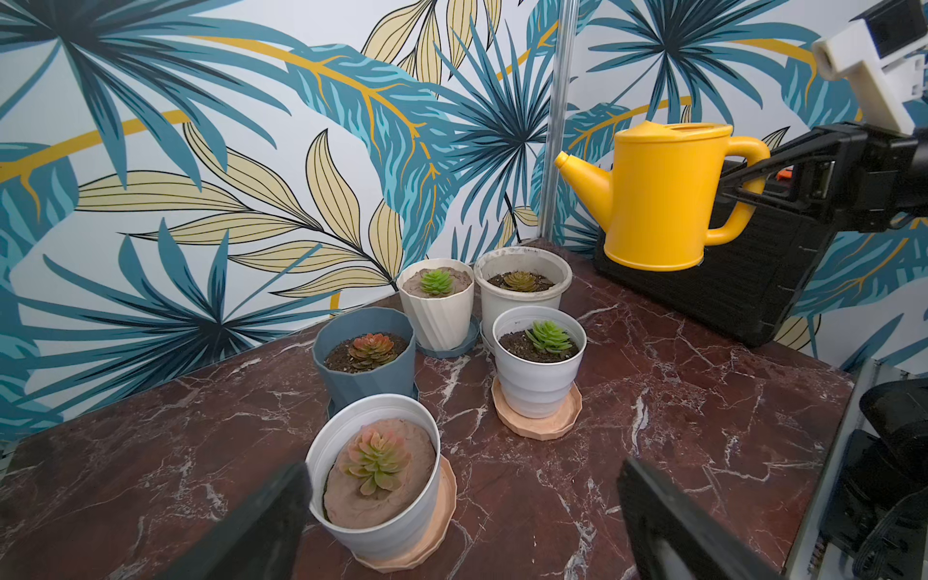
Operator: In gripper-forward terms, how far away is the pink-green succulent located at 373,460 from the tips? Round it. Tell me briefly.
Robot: Something like 15 centimetres.
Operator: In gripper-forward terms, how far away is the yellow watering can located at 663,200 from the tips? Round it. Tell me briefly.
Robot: Something like 24 centimetres.
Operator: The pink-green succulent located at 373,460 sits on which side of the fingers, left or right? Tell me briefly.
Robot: Left!
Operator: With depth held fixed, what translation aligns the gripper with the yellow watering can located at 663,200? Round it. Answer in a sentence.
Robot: Shift 18 centimetres right and 2 centimetres up.
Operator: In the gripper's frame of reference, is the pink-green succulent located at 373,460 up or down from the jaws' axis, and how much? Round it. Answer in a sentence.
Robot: Move 19 centimetres down.
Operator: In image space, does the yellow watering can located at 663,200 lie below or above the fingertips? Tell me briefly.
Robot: In the picture, the yellow watering can located at 663,200 is above the fingertips.
